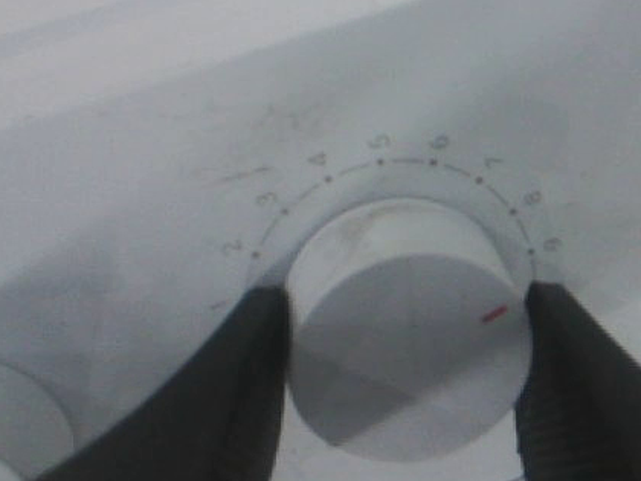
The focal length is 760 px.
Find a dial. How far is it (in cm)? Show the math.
Position in the image: (400, 350)
Endpoints: (405, 197), (409, 460)
Size in pixels = sqrt((409 - 405)^2 + (460 - 197)^2) = 263 px
Physical size: about 3.8 cm
Depth = focal length * physical size / size in pixels = 760 * 3.8 / 263 = 11.0 cm
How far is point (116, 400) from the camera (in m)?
0.128
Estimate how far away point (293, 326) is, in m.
0.104
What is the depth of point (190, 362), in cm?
9.3
